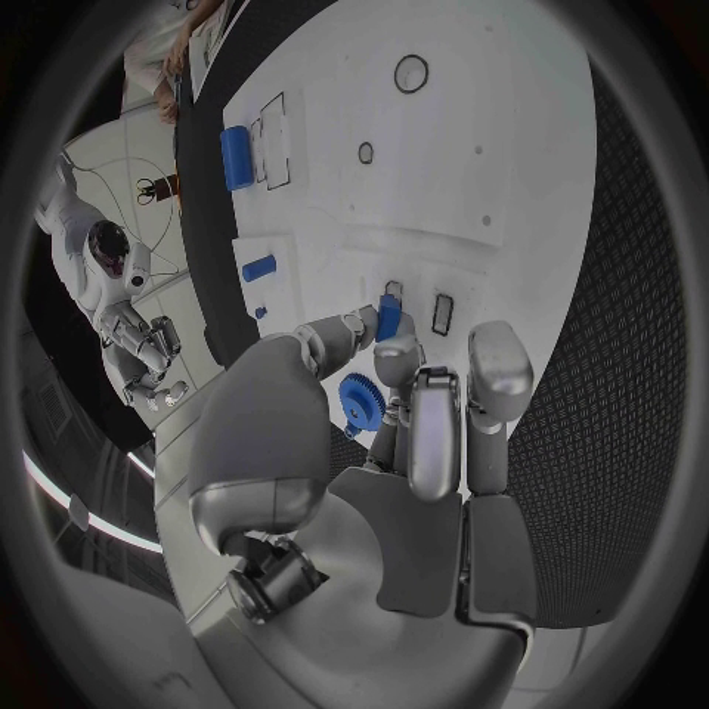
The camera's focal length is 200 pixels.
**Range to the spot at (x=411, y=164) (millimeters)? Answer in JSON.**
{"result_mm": 92}

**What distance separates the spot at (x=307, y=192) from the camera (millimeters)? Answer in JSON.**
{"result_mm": 151}

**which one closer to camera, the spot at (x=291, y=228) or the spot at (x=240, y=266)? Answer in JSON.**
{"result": "spot at (x=291, y=228)"}

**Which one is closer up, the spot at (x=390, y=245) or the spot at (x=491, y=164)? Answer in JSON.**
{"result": "spot at (x=491, y=164)"}

